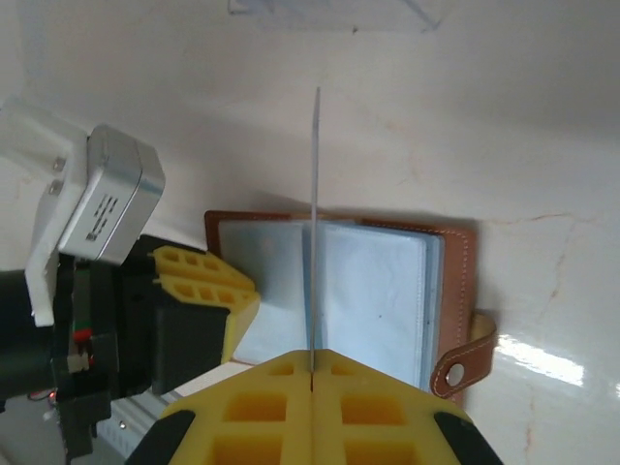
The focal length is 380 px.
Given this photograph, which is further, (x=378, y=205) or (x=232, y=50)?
(x=232, y=50)

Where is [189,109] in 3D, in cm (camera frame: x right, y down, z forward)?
(-8.0, -8.3, 25.6)

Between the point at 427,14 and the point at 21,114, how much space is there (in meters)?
0.170

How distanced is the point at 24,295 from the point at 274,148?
0.467ft

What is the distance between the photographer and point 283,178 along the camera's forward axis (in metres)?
0.228

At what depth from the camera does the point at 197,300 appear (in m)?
0.182

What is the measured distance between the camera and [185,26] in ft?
0.796

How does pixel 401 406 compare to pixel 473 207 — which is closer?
pixel 401 406

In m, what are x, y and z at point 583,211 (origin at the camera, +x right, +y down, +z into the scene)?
(0.112, -0.009, 0.153)

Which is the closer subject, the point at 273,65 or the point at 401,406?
the point at 401,406

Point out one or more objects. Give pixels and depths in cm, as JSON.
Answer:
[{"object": "credit card", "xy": [315, 194], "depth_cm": 21.3}]

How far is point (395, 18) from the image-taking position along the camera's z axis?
175mm

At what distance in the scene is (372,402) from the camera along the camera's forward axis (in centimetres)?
7.0

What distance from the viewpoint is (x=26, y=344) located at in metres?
0.151

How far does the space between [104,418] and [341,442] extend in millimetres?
140

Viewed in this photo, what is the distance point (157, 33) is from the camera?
25.7 cm

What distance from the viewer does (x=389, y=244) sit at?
0.190 m

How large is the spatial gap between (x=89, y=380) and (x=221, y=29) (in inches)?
7.88
